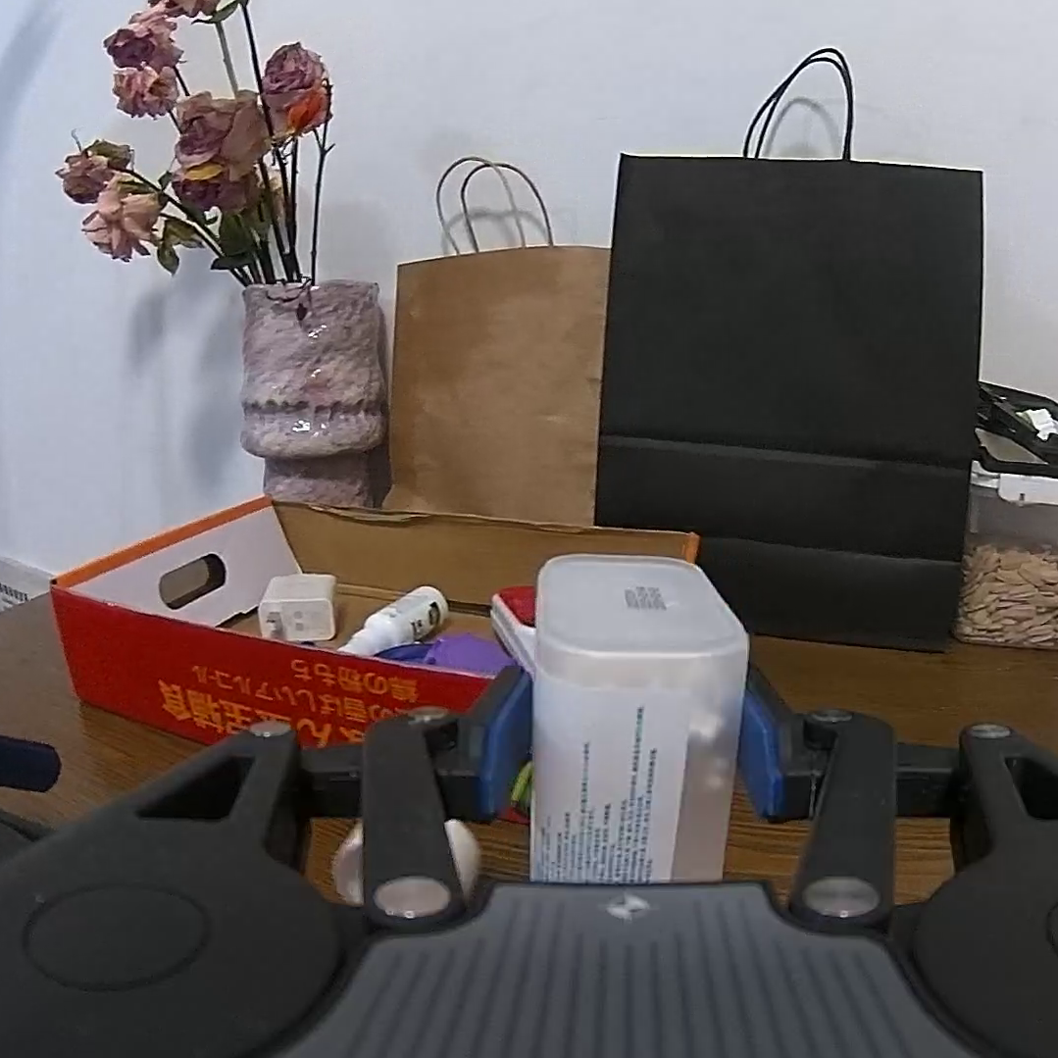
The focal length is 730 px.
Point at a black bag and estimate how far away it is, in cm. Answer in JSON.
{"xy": [794, 314], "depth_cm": 45.4}
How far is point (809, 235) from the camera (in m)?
0.44
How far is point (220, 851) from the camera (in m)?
0.06
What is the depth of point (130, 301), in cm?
73.6
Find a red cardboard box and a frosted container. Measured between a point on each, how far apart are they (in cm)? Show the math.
Red cardboard box: at (157, 624), depth ≈ 28.5 cm
Frosted container: at (641, 654), depth ≈ 11.4 cm
Offset in the image plane ≈ 22.4 cm
Depth offset = 28.5 - 11.4 = 17.1 cm
Total distance = √(offset in the image plane² + depth offset²) = √(22.4² + 17.1²) = 28.2 cm
